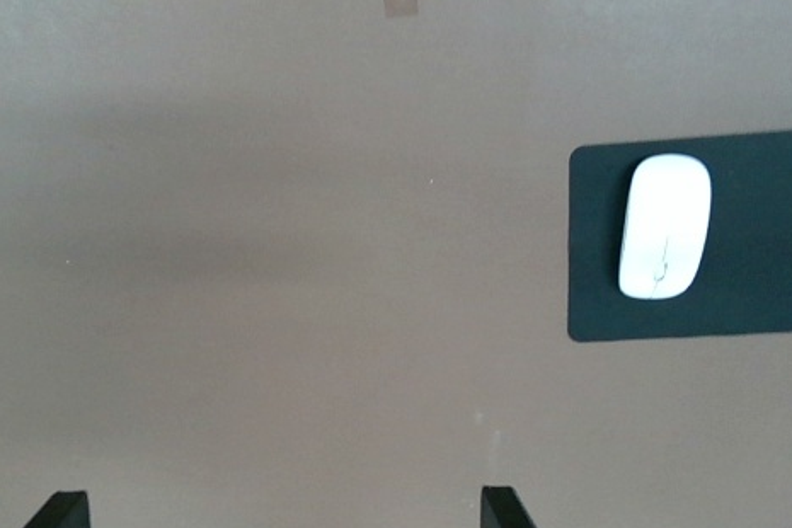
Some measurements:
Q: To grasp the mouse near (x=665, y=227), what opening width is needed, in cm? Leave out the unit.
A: 6.2
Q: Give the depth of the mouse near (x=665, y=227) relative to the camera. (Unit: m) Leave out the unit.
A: 0.486
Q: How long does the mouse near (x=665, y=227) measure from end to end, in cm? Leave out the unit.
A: 11.3
